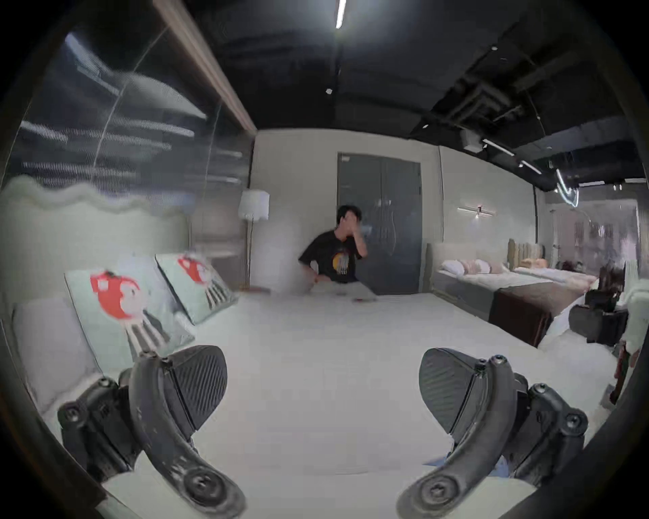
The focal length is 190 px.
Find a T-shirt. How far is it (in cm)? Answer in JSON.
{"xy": [336, 256], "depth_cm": 166.3}
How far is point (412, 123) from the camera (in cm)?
226.6
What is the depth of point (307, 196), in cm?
279.2
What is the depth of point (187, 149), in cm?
118.1
